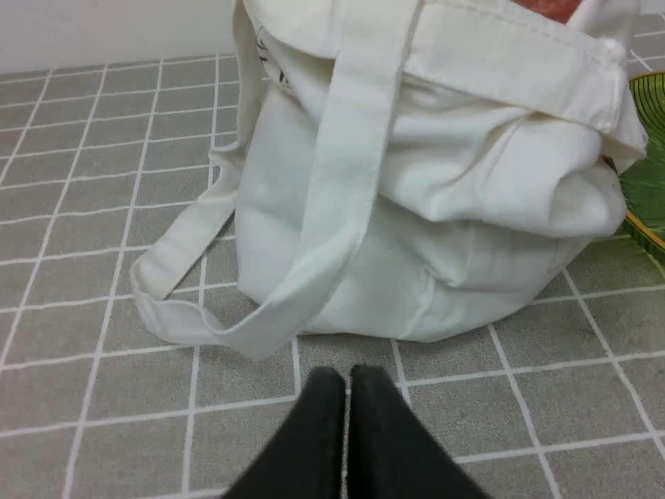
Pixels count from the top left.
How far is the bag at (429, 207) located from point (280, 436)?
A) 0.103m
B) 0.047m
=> A
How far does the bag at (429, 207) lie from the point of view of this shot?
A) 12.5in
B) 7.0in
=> B
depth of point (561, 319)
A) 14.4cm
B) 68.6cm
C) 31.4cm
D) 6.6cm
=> C
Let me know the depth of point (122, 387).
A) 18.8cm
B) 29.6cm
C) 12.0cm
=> B
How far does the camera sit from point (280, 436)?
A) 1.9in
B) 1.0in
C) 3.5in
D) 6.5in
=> C
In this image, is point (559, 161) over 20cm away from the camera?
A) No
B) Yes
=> A
